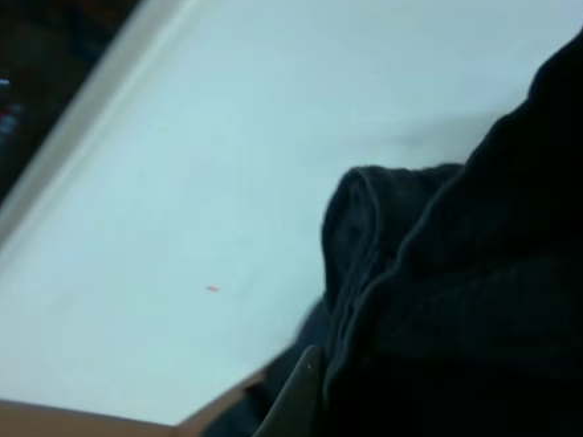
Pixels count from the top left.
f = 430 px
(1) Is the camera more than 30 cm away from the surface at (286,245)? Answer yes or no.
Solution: yes
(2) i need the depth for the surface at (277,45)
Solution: ~31.9 cm
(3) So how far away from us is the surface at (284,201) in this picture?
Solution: ~43.0 cm
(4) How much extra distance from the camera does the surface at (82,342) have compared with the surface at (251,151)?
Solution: ~16.7 cm
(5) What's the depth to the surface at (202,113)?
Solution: ~35.5 cm
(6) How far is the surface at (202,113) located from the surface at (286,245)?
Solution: ~17.7 cm
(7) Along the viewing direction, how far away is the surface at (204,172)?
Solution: ~39.8 cm
